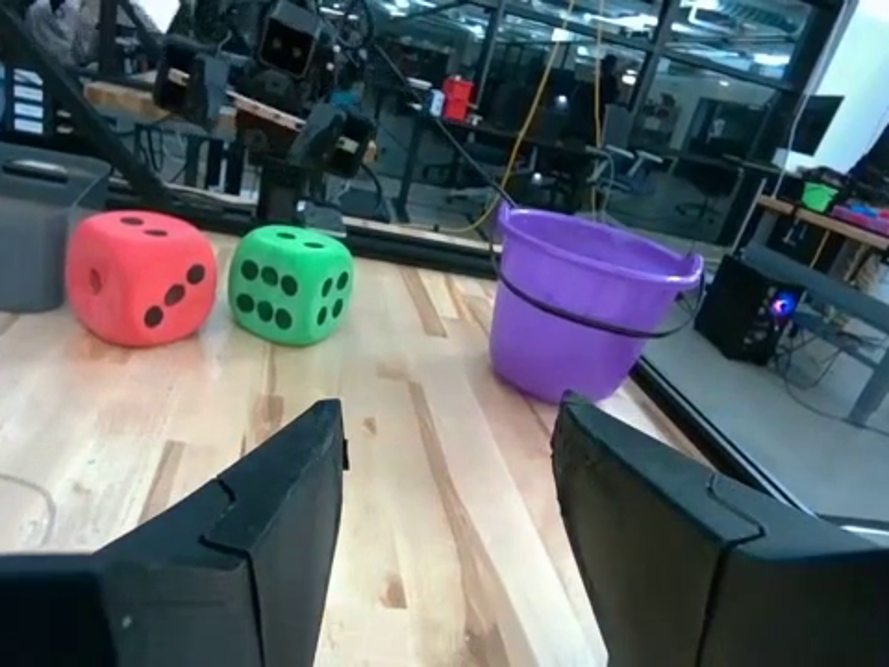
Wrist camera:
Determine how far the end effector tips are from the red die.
36.2 cm.

